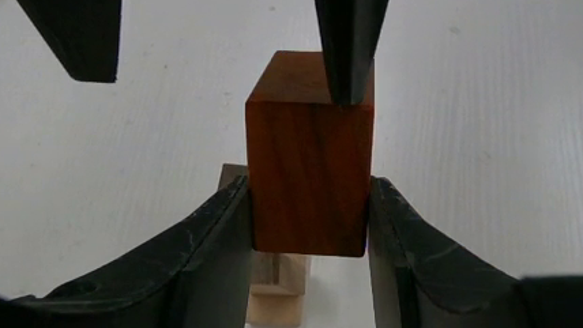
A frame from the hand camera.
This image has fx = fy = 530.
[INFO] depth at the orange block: 5 inches
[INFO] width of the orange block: 1 inch
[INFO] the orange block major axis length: 2 inches
